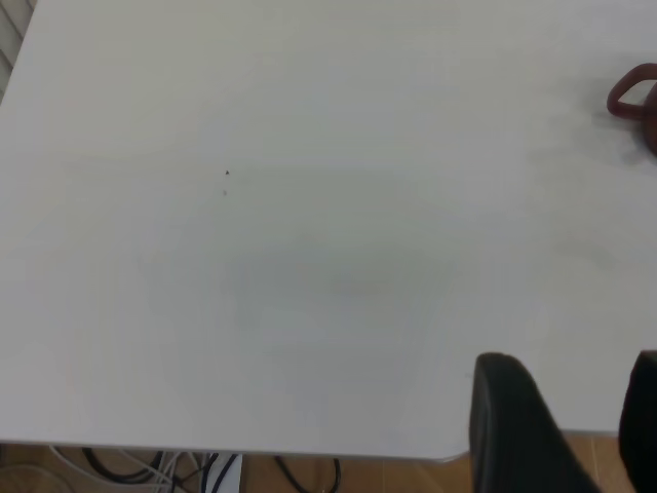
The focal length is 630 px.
Figure out whether the surface at [274, 58] or the surface at [571, 257] is nearer the camera. -> surface at [571, 257]
Figure out whether the surface at [280, 363] or the surface at [42, 32] is nearer the camera. -> surface at [280, 363]
Tell me how far into the scene the surface at [408, 190] sits, measured from the camera. (Unit: centimeters) -> 52.9
How far is the surface at [571, 257] to the surface at [280, 363] (centimeters)? -> 24.4
